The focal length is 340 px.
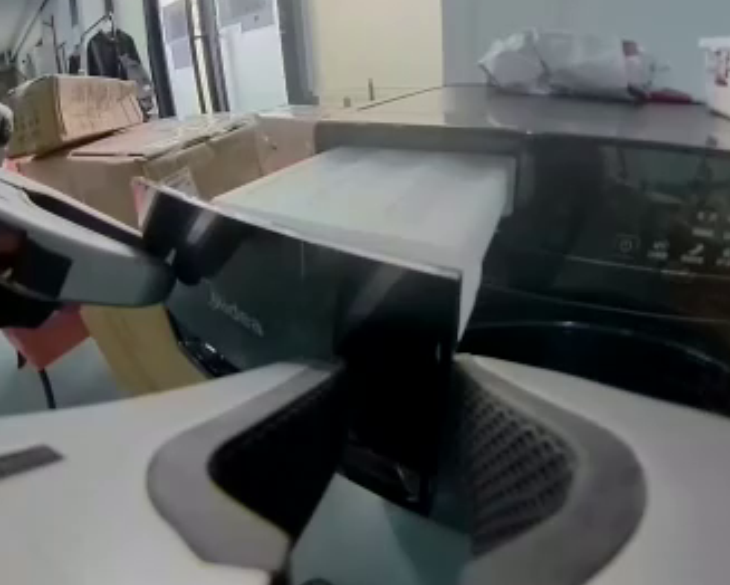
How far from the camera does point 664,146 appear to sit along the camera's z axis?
0.524ft

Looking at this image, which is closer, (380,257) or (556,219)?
(380,257)

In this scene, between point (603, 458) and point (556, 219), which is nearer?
point (603, 458)

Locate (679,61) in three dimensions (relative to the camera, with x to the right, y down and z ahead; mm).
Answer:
(893, -577, 552)

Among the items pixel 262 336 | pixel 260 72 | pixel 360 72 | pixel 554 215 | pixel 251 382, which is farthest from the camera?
pixel 260 72

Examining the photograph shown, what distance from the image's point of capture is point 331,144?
307 mm

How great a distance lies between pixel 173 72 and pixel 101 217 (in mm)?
2877

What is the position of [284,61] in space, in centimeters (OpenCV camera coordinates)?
(-47.6, -123.0, 153.1)

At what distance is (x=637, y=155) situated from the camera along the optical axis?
0.171 metres

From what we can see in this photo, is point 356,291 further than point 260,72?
No

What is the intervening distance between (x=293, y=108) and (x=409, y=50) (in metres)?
0.646

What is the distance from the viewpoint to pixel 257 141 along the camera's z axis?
702mm

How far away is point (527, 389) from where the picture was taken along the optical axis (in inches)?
3.11

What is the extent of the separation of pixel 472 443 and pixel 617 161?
205mm

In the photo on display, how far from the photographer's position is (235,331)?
0.472ft

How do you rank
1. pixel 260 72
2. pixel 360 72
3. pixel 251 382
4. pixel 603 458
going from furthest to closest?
pixel 260 72 > pixel 360 72 > pixel 251 382 > pixel 603 458

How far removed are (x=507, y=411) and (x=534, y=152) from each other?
0.199m

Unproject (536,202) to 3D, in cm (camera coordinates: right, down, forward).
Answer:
(12.8, -6.2, 22.5)

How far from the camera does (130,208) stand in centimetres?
49.0

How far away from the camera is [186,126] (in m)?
0.639

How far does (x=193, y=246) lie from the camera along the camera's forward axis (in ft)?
0.457

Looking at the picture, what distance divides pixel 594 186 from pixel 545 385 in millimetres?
189

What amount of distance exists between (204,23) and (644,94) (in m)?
2.504
